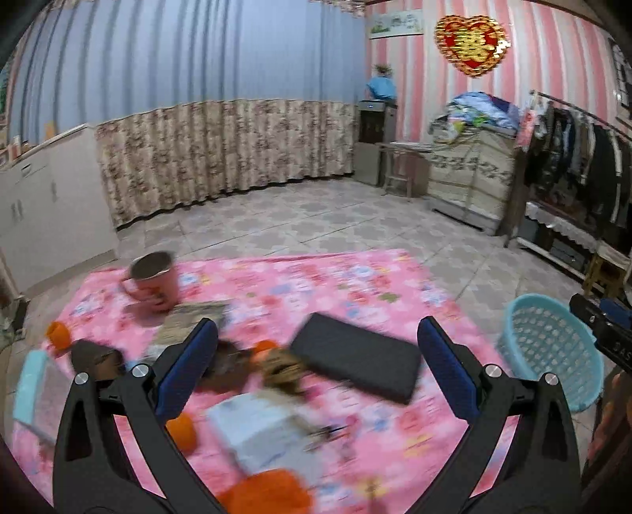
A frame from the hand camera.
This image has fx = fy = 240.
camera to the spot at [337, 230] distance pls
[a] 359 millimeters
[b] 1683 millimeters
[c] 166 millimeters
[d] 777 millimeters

[b] 1683 millimeters

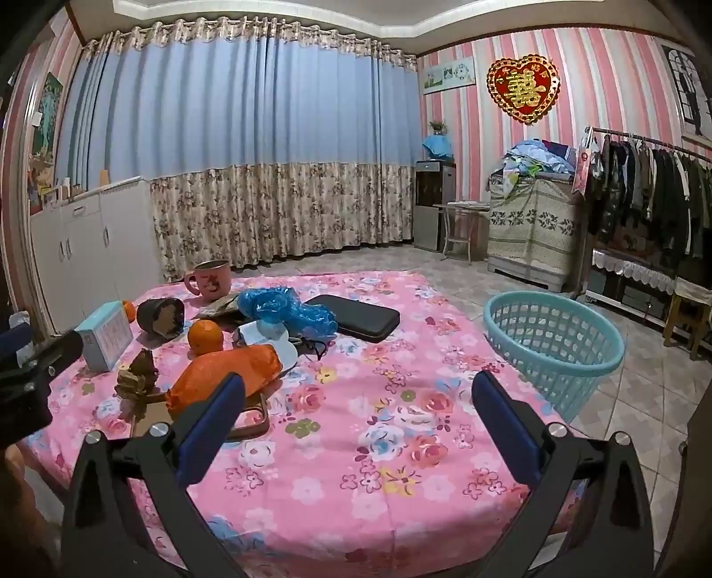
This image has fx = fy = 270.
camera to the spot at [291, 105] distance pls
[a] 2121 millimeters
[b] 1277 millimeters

[a] 2121 millimeters

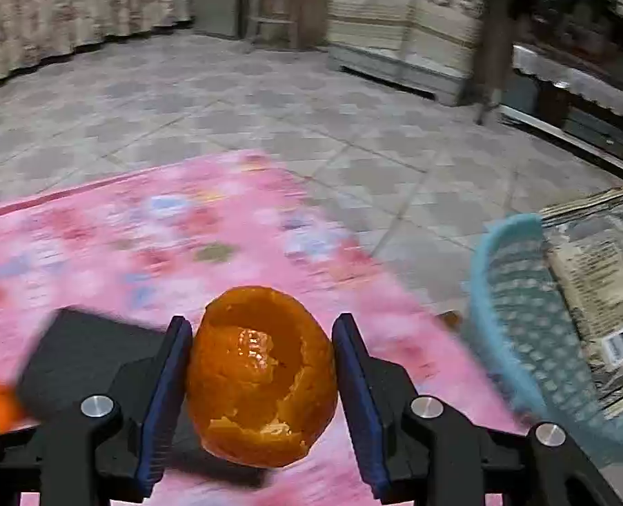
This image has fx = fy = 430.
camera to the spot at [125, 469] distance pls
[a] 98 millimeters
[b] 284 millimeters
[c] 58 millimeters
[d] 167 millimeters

[c] 58 millimeters

